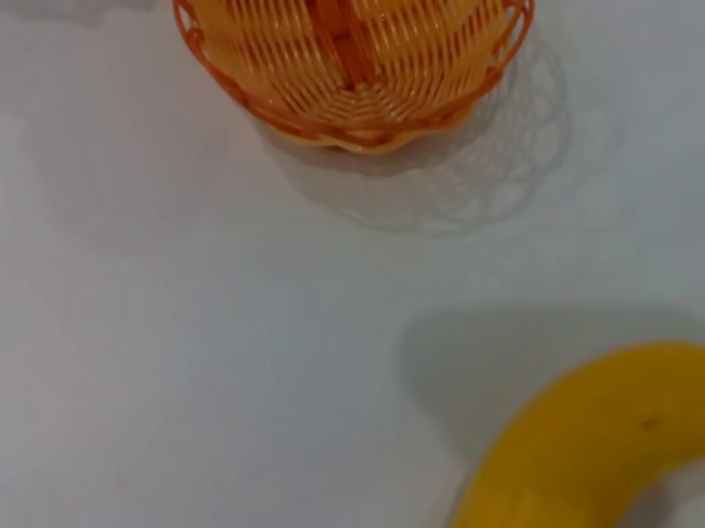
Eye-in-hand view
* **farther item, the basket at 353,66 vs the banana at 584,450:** basket
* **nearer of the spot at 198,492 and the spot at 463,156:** spot at 198,492
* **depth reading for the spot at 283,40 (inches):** 10
